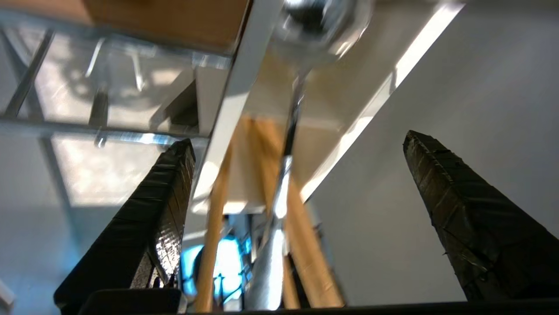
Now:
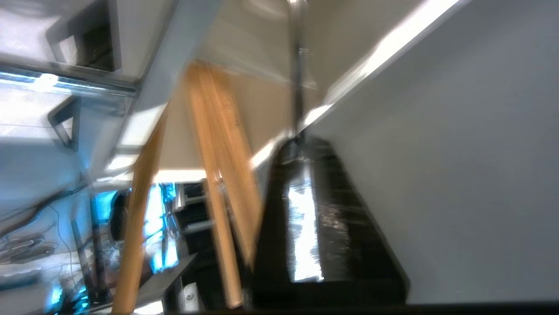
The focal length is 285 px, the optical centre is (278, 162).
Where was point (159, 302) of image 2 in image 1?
out of view
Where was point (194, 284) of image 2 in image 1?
out of view
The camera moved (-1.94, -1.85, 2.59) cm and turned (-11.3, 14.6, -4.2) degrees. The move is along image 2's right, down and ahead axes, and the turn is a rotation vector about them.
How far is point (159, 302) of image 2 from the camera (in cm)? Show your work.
Same point in image 1: out of view, so can't triangulate
Depth ~ 38.3 cm
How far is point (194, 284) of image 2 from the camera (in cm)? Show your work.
Same point in image 1: out of view, so can't triangulate
Depth ~ 42.1 cm
